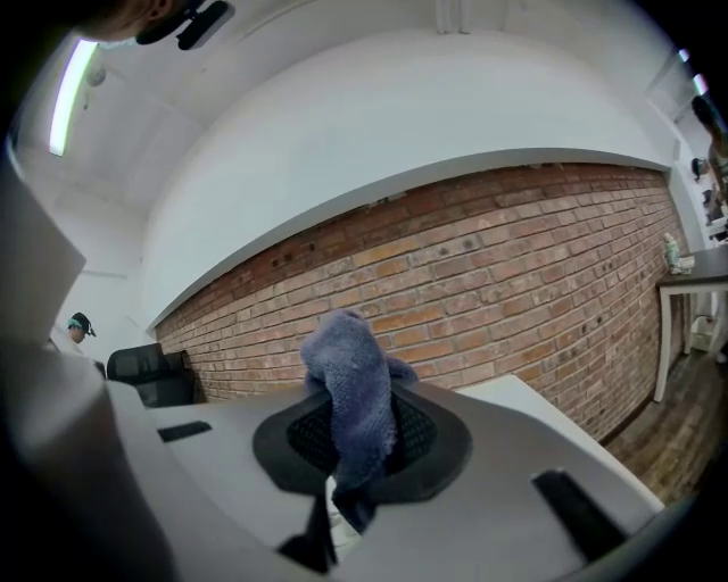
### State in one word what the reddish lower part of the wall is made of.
Brick

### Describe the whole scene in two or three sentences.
A fuzzy blue-grey cloth sits at the black-and-grey gripper in the foreground, in a room with a brick wall that is white above. A black chair and a person in a dark cap are at the left, and a table with a dark top and white legs is at the right. The fisheye view also shows bright strip lights on the ceiling.

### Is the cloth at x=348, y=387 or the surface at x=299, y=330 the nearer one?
The cloth at x=348, y=387

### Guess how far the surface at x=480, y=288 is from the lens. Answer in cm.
About 48.8cm

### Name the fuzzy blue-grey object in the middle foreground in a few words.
A fuzzy cloth

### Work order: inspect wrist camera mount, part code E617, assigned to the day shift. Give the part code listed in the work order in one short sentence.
The part code is E617.

